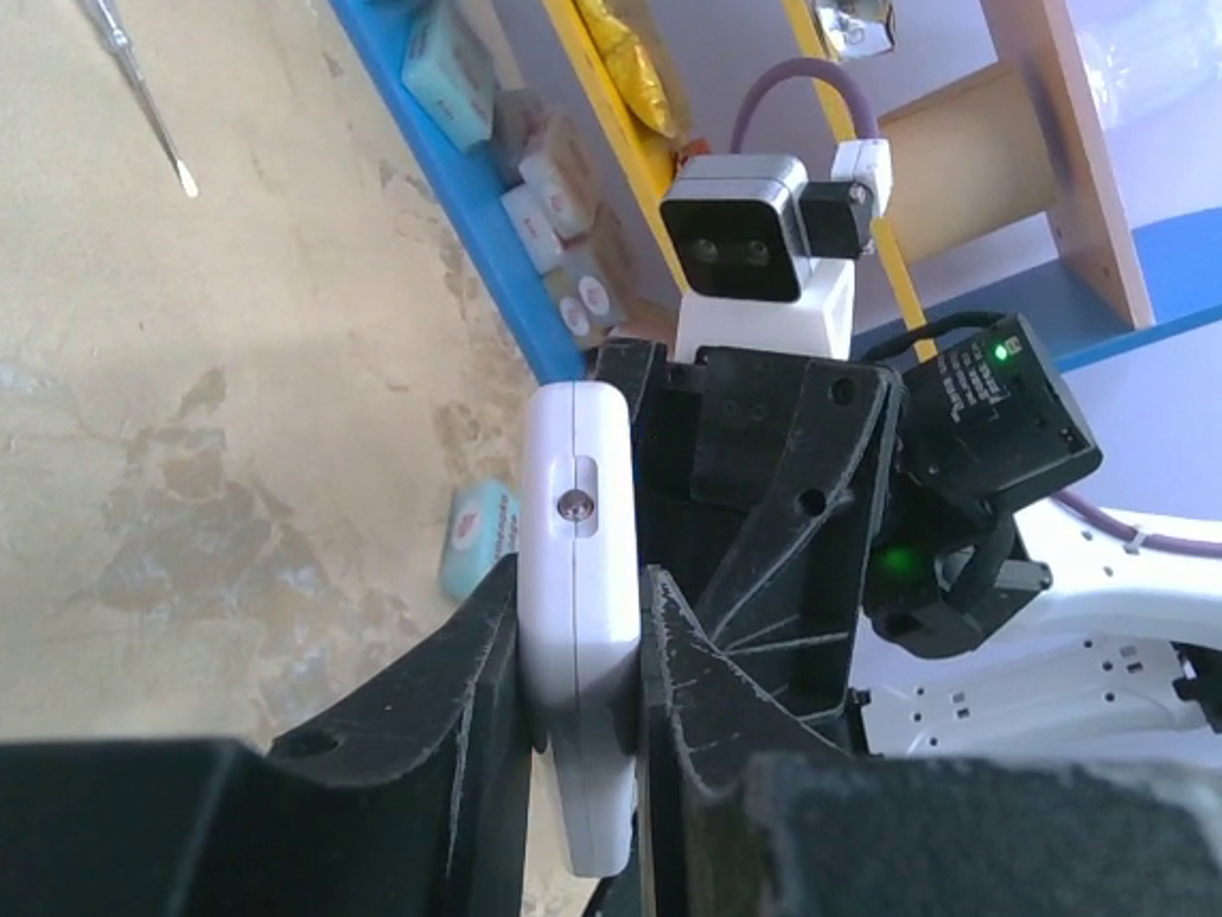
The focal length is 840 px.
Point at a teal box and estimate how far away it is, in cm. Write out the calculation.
Position in the image: (447, 65)
Edges: (416, 24), (491, 133)
Size in pixels = sqrt((491 - 416)^2 + (133 - 24)^2) = 132 px
Actual size ≈ 9.1 cm
Distance from the camera = focal length * actual size / size in pixels = 840 * 9.1 / 132 = 57.9 cm
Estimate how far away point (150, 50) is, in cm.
38.6
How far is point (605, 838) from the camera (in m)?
0.141
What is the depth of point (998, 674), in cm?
53.7
